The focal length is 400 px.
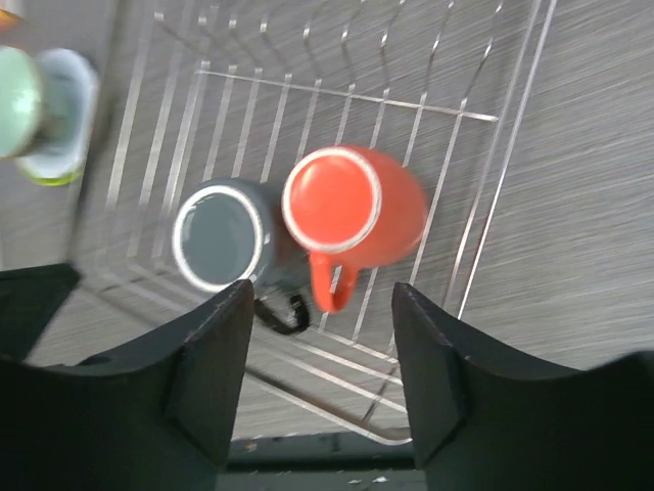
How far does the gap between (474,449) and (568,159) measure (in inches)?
11.12

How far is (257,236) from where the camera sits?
0.253 meters

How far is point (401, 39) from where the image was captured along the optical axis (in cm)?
33.4

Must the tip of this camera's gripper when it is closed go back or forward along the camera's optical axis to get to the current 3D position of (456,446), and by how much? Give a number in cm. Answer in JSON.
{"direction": "back", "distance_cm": 7.2}

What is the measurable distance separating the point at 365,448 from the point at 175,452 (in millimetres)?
316

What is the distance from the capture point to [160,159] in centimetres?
42.9

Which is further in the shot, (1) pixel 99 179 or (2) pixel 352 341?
(1) pixel 99 179

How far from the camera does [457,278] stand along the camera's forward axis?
0.317 m

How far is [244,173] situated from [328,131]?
0.093 meters

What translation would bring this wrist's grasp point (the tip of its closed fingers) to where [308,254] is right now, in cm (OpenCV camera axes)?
(-1.3, -1.1, 15.6)

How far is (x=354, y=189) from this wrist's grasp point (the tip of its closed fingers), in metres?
0.082

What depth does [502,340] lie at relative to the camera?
30.3cm

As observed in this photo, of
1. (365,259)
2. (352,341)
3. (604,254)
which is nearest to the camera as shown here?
(365,259)

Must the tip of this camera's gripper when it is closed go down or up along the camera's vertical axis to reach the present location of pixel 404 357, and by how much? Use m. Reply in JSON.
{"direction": "down", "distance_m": 0.018}

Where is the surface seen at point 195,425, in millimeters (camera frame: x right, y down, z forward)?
(-29, 40, 87)

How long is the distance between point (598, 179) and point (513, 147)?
0.202ft

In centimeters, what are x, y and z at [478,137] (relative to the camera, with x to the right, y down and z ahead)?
(11.7, -8.4, 31.1)

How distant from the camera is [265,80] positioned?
15.03 inches

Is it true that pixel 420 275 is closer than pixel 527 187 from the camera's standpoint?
No

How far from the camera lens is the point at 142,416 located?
62mm

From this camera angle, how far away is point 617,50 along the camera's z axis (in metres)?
0.278

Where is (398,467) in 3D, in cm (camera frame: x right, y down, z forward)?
(5.8, 18.7, 33.4)

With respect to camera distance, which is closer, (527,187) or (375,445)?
(527,187)

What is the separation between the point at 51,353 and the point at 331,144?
434 mm

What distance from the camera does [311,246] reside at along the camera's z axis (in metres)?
0.221

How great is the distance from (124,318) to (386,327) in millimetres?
300

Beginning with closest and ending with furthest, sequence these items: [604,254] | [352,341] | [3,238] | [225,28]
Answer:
[604,254] → [352,341] → [225,28] → [3,238]
